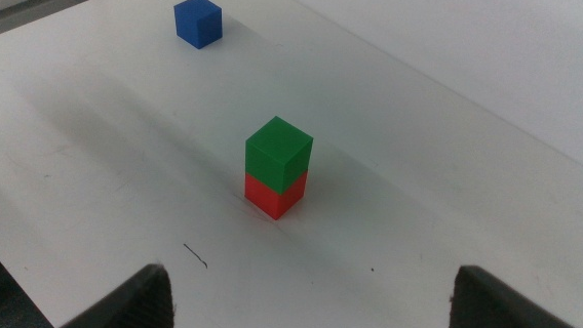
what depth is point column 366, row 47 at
Approx. 29.1 inches.
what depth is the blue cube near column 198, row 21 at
Approx. 26.4 inches.
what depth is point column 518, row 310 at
Approx. 3.6 inches.
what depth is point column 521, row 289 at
Approx. 20.0 inches.
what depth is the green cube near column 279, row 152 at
Approx. 18.2 inches.
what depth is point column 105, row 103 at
Approx. 24.1 inches.
